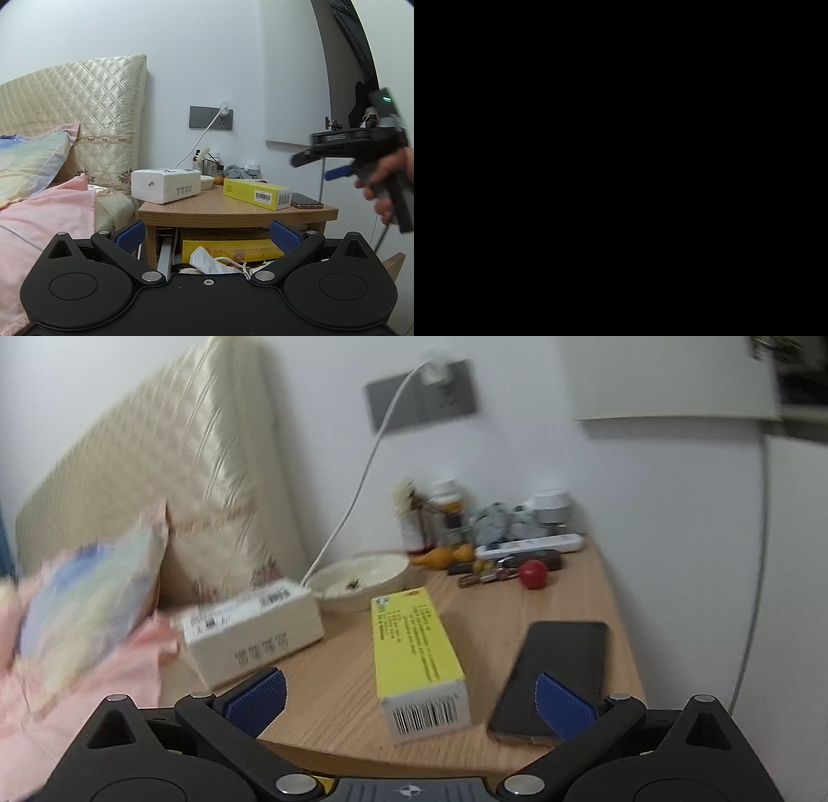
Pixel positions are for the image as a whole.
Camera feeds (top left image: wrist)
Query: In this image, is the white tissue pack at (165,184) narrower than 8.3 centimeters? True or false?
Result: true
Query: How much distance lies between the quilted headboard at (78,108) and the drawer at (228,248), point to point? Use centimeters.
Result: 64.3 centimeters
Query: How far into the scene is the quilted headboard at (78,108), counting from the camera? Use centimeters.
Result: 53.0 centimeters
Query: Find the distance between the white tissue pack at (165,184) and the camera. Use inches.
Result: 13.0 inches
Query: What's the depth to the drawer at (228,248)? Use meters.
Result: 0.331 meters
